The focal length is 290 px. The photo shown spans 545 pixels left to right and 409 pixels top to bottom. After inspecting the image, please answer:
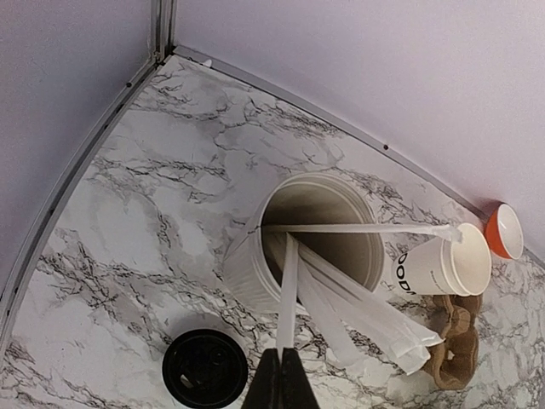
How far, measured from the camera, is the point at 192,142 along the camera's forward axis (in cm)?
35.9

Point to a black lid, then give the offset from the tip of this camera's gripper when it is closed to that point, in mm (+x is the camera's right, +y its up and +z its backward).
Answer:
(204,368), offset (-80, -118, -179)

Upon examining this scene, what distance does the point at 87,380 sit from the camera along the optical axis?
22.9cm

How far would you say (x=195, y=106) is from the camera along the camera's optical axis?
1.242 feet

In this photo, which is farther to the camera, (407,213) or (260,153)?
(407,213)

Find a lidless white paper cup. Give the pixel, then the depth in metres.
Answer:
(434, 269), 0.301 metres

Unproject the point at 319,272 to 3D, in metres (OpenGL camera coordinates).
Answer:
(0.031, -0.047, -0.211)

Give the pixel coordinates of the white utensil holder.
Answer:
(243, 269)

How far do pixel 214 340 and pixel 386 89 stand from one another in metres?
0.41

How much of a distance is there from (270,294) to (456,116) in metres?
0.39

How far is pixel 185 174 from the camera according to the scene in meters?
0.34

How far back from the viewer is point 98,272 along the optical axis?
273mm

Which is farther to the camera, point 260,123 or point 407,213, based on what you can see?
point 407,213

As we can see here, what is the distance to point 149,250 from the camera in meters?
0.30

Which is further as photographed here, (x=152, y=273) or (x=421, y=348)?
(x=152, y=273)

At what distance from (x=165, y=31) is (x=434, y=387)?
0.72 meters

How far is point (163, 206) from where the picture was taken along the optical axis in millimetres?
322

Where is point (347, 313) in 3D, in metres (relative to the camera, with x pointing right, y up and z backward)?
(0.044, -0.066, -0.172)

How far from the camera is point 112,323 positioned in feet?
0.86

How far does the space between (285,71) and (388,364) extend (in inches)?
18.36
